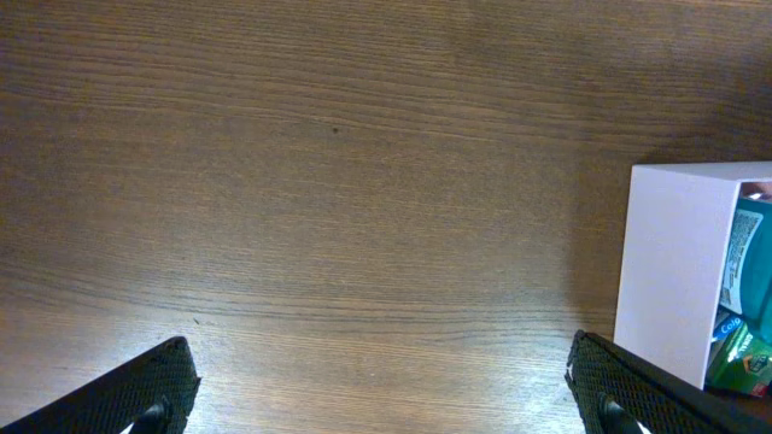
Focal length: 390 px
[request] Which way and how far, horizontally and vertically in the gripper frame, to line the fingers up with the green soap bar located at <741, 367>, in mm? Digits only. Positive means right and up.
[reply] [273, -163]
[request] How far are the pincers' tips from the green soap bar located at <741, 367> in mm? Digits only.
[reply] 351
